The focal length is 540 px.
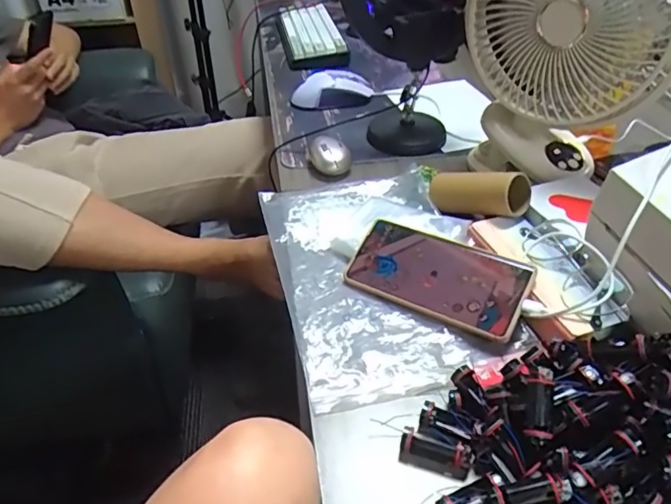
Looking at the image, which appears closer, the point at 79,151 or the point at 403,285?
the point at 403,285

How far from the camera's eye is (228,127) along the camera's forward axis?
1.080 meters

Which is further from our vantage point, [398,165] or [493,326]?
[398,165]

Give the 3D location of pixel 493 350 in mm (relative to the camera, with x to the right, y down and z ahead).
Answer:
(135, 84, 456)

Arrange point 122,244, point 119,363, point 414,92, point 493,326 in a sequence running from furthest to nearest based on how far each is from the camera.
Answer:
point 119,363
point 122,244
point 414,92
point 493,326

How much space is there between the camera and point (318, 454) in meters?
0.381

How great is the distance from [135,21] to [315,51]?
1.114m

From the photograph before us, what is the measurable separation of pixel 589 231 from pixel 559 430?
0.654ft

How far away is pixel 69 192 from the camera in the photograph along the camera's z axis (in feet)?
2.433

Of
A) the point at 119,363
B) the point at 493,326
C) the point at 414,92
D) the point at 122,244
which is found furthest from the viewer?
the point at 119,363

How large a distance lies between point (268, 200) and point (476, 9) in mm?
309

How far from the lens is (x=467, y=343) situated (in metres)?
0.459

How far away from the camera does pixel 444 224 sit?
538mm

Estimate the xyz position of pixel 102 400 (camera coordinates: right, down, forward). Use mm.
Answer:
(-455, 290, 1044)

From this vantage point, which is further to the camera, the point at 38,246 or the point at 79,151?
the point at 79,151

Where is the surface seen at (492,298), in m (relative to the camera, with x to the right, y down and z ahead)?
(0.135, 0.040, 0.461)

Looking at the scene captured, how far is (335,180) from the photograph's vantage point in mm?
665

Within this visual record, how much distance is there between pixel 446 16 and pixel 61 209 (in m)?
0.560

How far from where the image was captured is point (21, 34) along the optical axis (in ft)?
4.385

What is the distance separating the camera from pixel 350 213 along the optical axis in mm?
588

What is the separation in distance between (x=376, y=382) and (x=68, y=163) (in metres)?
0.923

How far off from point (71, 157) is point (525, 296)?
0.995 m

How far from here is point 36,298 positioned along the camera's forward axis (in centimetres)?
73.1
